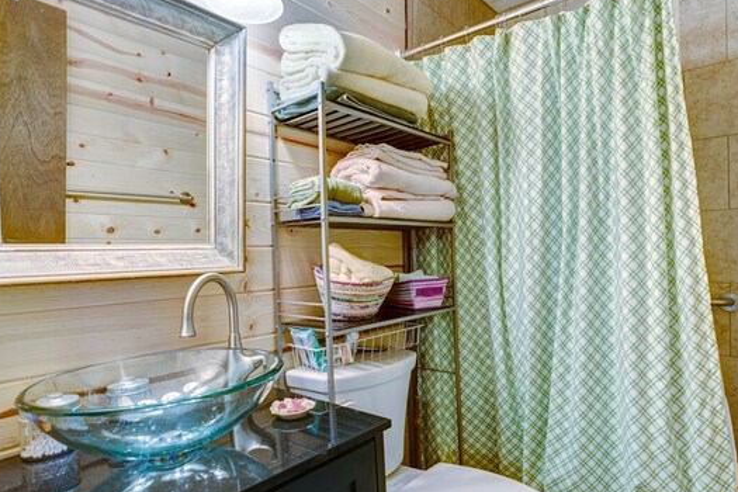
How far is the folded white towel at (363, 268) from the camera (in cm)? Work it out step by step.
Edges: (328, 246), (393, 278)
True size ≈ 20.6 cm
Size in pixels = √((393 − 328)² + (278 − 246)²) = 72 px
Focal length ≈ 460 px
Distance from the camera = focal length × true size ÷ size in pixels = 460 × 20.6 ÷ 72 = 131.6 cm
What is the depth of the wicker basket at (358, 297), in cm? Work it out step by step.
Edges: (313, 272), (395, 280)
True size ≈ 23.1 cm
Size in pixels = √((395 − 313)² + (280 − 272)²) = 82 px
Distance from the camera = focal length × true size ÷ size in pixels = 460 × 23.1 ÷ 82 = 129.6 cm
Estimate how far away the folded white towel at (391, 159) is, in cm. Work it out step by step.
Edges: (349, 151), (448, 167)
True size ≈ 31.6 cm
Size in pixels = √((448 − 349)² + (167 − 151)²) = 100 px
Distance from the camera = focal length × true size ÷ size in pixels = 460 × 31.6 ÷ 100 = 145.4 cm
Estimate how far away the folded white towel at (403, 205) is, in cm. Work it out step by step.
Edges: (362, 203), (455, 211)
True size ≈ 28.9 cm
Size in pixels = √((455 − 362)² + (211 − 203)²) = 93 px
Distance from the camera = focal length × true size ÷ size in pixels = 460 × 28.9 ÷ 93 = 142.9 cm
